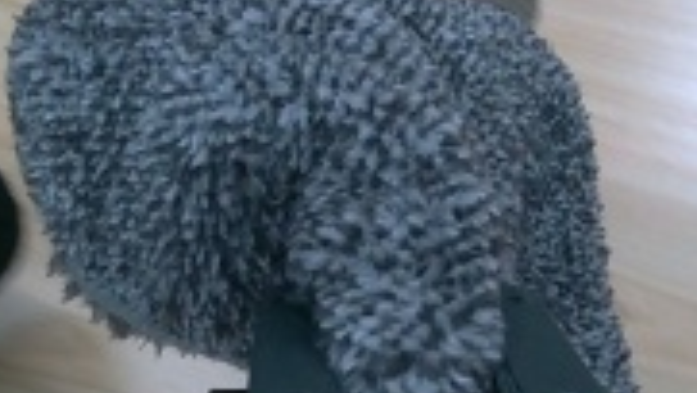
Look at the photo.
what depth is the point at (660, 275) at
roughly 22.1 cm
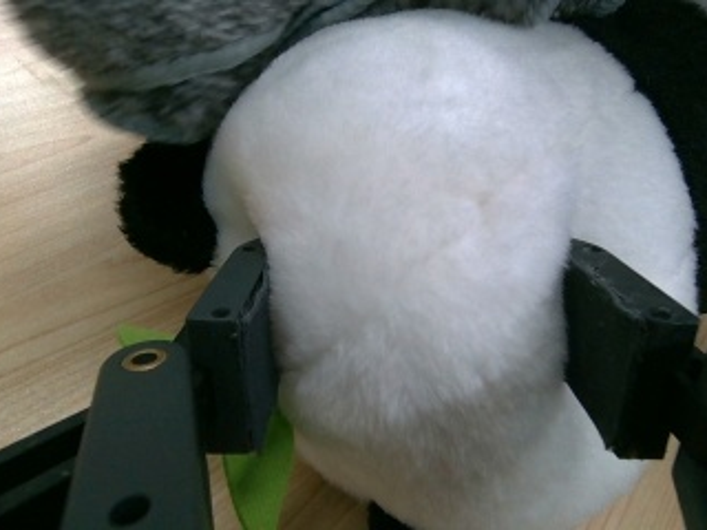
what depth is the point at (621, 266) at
roughly 8.0 cm
